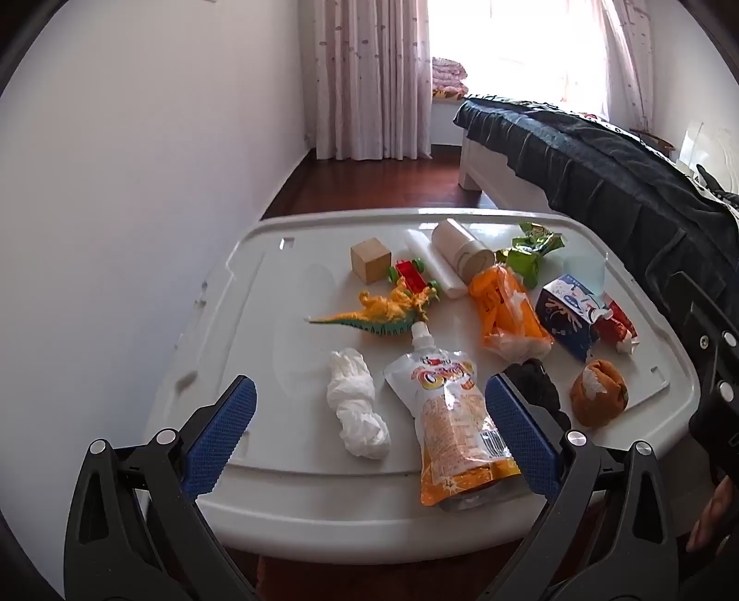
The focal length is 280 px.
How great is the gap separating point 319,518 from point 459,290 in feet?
0.839

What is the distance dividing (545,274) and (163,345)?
72.1 centimetres

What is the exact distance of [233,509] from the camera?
0.147 m

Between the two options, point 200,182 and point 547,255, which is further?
point 200,182

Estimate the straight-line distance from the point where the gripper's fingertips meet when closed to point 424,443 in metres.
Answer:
0.075

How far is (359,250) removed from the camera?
1.056ft

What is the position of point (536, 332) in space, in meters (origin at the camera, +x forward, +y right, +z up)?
(0.219, 0.144, -0.027)

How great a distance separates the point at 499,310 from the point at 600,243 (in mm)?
348

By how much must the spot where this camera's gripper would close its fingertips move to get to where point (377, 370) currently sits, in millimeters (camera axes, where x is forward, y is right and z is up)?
(116, 5, -27)

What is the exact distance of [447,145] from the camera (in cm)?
188.6

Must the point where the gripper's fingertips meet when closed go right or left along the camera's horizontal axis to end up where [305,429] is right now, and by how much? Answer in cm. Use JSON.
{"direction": "left", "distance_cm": 5.2}

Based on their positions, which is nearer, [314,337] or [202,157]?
[314,337]

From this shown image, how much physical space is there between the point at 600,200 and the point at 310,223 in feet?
1.865

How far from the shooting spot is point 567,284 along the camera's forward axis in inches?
10.09

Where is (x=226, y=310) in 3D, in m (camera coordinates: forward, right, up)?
(0.301, -0.169, -0.011)

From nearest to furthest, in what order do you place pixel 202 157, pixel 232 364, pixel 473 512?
pixel 473 512 < pixel 232 364 < pixel 202 157

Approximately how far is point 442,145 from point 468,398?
2160 mm

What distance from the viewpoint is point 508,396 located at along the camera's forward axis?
0.087 metres

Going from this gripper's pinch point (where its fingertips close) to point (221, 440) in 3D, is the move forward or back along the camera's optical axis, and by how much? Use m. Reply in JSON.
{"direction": "back", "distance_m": 0.058}

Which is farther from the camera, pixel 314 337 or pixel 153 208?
pixel 153 208

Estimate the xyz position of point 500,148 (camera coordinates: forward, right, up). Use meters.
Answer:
(0.823, 0.453, 0.536)

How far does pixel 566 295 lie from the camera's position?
0.243 meters

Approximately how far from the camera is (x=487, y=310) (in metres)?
0.266

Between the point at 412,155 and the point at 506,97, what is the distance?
39.84 inches

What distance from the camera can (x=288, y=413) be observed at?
0.704ft

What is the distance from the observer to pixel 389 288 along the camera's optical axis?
12.83 inches

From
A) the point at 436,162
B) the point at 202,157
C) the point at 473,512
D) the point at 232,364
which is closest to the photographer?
the point at 473,512
